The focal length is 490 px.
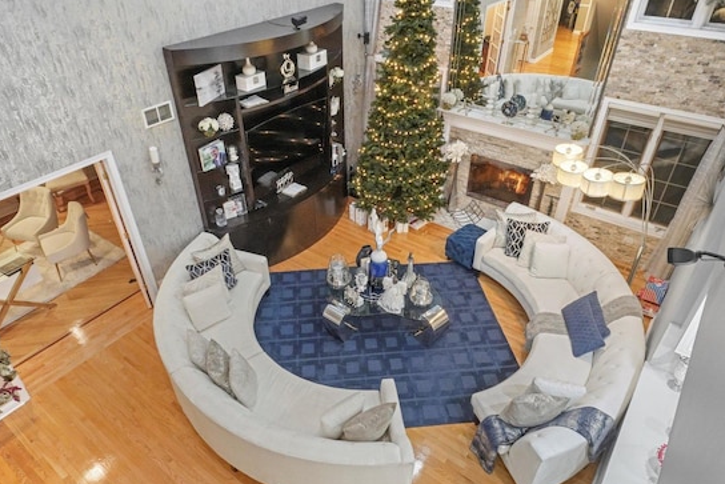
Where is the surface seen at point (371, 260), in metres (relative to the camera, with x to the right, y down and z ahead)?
(0.10, 0.22, 5.64)

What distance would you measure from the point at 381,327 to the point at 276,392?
166 cm

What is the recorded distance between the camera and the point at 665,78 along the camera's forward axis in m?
5.56

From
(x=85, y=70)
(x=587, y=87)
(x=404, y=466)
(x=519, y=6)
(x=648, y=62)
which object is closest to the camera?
(x=404, y=466)

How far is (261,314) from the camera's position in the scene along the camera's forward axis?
6054 millimetres

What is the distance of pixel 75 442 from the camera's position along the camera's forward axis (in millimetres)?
4563

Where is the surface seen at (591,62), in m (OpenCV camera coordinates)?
(3.54, -2.79, 7.60)

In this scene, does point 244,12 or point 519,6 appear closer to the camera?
point 244,12

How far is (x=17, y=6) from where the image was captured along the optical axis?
12.8ft

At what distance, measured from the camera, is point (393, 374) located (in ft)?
17.4

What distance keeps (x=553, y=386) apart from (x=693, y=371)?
205 centimetres

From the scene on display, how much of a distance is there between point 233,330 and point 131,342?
4.61 feet

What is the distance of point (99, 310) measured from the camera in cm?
609

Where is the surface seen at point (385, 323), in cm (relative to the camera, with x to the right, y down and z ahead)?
(28, 98, 587)

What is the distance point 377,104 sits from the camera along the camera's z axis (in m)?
6.87

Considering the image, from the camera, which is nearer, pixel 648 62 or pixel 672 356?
pixel 672 356

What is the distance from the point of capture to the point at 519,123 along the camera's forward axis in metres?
6.79

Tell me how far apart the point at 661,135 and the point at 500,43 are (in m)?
3.24

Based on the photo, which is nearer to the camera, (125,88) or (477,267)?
(125,88)

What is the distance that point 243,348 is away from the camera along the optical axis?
5011 mm

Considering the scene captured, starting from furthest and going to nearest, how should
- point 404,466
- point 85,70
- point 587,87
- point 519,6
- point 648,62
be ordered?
point 519,6 > point 587,87 > point 648,62 > point 85,70 > point 404,466

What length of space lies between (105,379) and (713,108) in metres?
7.25

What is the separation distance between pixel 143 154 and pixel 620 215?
19.9 feet
